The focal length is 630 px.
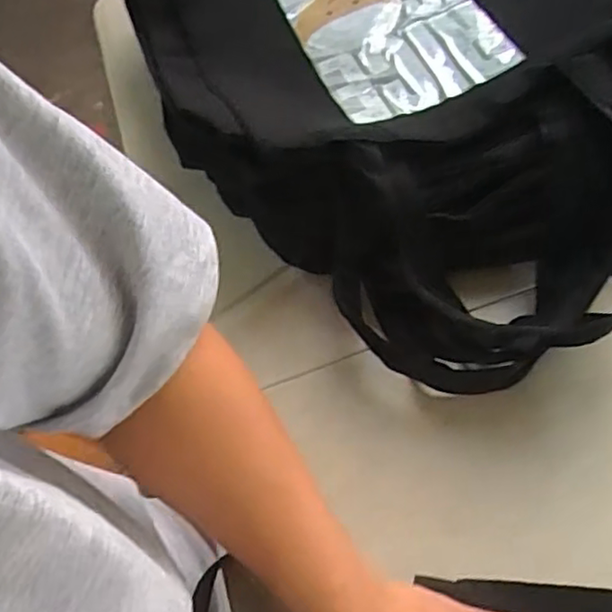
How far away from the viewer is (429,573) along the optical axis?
17.87 inches

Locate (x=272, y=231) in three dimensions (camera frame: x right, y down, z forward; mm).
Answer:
(-30, -72, 605)

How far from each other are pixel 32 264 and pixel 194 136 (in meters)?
0.330

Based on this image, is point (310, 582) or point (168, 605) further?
point (310, 582)

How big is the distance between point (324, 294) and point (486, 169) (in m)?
0.186

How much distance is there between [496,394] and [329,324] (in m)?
0.160

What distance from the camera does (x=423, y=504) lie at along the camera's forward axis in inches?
19.22

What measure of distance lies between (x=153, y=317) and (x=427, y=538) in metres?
0.290

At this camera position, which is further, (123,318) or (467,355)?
(467,355)

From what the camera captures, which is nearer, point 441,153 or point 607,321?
point 607,321

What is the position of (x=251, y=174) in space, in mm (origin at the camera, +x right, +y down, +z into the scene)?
(-45, -115, 552)

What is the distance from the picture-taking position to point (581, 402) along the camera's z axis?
485 mm

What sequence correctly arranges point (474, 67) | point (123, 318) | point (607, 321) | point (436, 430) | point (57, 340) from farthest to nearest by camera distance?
1. point (474, 67)
2. point (436, 430)
3. point (607, 321)
4. point (123, 318)
5. point (57, 340)

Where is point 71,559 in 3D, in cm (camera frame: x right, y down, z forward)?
(-8.5, 9.3, 25.0)

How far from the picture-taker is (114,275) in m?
0.291

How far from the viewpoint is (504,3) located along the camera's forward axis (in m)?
0.738

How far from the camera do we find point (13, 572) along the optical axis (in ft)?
0.751

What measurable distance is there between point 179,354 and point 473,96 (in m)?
0.405

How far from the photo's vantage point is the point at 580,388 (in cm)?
48.8

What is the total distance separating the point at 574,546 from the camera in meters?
0.446

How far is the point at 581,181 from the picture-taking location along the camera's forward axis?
1.581 ft

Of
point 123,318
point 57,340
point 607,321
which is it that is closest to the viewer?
point 57,340

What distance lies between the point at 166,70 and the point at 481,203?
1.188 feet
